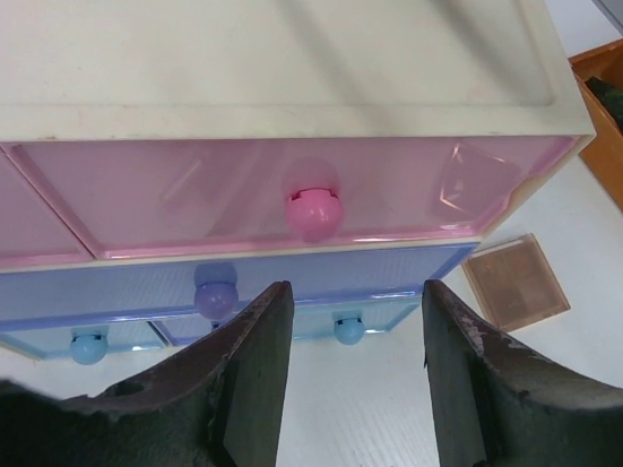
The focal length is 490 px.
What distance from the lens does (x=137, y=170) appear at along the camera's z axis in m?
0.133

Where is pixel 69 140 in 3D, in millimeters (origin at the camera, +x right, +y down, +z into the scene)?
(-55, -21, 117)

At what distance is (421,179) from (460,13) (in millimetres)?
52

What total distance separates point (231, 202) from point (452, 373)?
0.293ft

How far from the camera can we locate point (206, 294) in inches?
8.69

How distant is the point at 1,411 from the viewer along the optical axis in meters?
0.036

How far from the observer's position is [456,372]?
92 millimetres

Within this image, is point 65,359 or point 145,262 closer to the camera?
point 145,262

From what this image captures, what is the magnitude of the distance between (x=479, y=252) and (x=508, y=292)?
3.7 centimetres

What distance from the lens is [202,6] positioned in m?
0.136

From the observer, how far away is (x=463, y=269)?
0.370 metres

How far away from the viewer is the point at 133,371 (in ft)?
1.057

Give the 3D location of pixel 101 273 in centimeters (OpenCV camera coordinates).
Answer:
(-7.9, 1.5, 19.4)

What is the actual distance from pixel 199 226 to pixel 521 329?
281 millimetres

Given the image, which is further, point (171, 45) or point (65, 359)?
point (65, 359)

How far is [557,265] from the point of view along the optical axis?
38.2 centimetres

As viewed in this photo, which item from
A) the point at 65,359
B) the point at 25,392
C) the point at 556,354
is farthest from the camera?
the point at 556,354

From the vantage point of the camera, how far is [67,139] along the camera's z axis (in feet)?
0.383

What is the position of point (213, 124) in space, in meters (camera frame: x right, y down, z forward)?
(-0.023, -0.026, 0.121)

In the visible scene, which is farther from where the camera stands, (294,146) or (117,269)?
(117,269)

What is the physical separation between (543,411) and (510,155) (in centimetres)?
10.7

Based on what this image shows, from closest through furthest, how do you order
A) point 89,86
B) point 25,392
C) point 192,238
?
point 25,392 → point 89,86 → point 192,238
